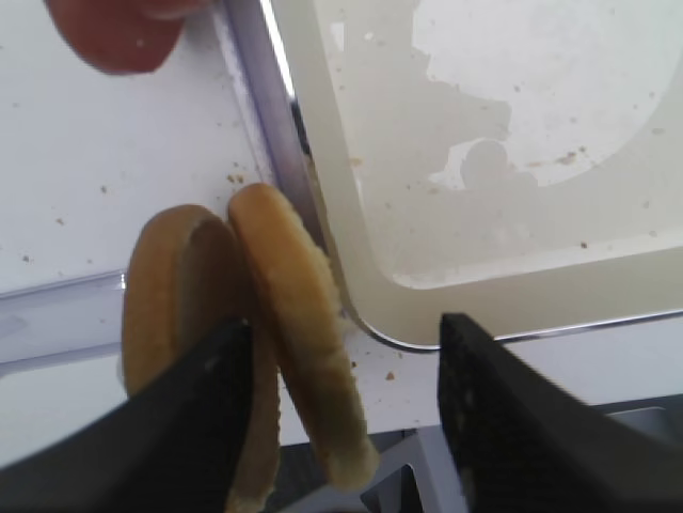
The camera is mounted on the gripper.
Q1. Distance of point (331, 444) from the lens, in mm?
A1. 118 millimeters

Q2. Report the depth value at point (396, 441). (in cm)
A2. 44.8 centimeters

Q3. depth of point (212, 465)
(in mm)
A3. 91 millimeters

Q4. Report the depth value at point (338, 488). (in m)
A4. 0.132 meters

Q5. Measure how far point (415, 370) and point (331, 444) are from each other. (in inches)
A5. 4.0 inches

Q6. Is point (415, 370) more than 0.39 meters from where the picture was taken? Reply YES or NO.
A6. NO

